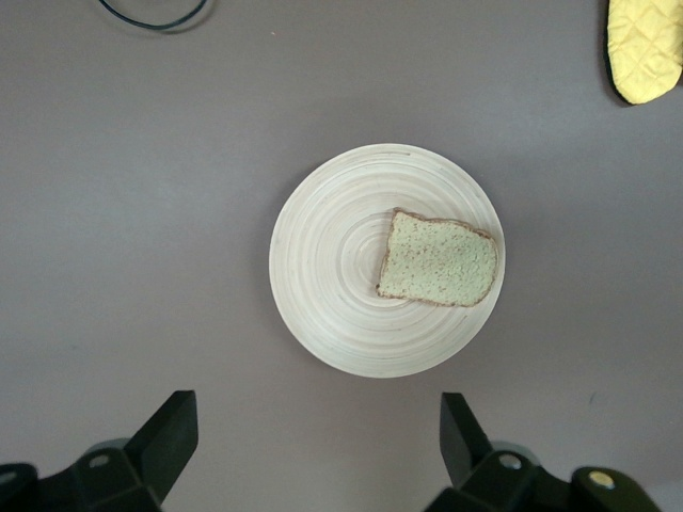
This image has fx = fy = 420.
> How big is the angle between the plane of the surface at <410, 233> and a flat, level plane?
~11°.
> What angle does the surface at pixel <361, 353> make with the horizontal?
~10°.
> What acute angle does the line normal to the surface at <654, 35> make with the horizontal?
~89°.
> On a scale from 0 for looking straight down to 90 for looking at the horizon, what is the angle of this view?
~10°.
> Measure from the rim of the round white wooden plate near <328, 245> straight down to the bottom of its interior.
~28 millimeters.
